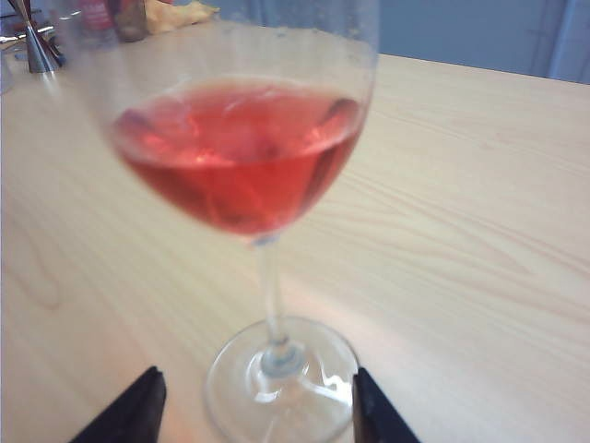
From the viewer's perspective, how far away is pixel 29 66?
0.706m

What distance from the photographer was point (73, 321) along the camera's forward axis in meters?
0.238

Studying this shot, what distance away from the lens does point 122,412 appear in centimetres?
8.0

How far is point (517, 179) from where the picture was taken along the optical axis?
329mm

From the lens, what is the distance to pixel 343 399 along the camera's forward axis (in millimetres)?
190

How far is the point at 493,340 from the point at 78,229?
0.934 feet

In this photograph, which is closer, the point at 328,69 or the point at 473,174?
the point at 473,174

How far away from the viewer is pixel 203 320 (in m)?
0.232

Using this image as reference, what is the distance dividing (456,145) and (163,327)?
29.3cm

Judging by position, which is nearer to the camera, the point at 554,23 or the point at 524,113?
the point at 524,113

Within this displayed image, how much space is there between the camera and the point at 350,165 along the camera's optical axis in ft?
1.197

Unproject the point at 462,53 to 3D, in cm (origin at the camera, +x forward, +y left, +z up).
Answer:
(173.6, -66.8, 68.4)

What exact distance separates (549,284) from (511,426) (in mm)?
96

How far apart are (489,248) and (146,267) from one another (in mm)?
220

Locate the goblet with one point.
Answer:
(244,157)

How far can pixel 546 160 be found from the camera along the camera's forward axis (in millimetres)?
350

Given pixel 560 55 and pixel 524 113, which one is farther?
pixel 560 55

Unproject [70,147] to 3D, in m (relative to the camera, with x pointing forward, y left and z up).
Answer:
(0.434, 0.236, 0.075)
